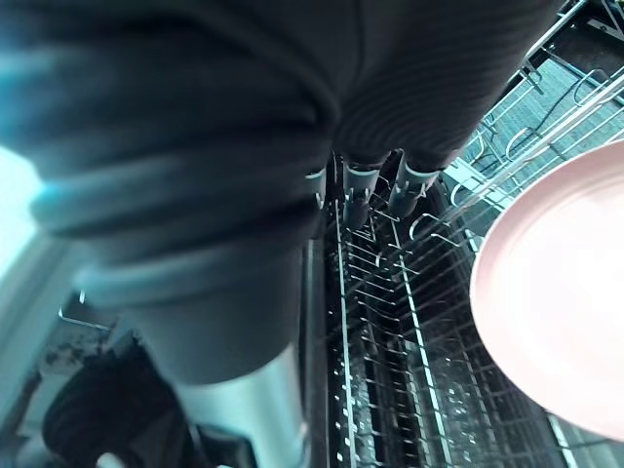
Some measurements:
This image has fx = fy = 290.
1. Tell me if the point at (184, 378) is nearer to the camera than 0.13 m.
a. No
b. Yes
b.
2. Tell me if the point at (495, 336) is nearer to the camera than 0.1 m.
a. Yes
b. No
b.
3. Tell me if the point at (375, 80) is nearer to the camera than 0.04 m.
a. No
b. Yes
a.
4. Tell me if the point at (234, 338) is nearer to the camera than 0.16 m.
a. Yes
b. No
a.
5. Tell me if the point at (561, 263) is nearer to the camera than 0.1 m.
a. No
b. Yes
a.
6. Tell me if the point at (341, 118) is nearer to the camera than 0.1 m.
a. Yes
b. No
a.
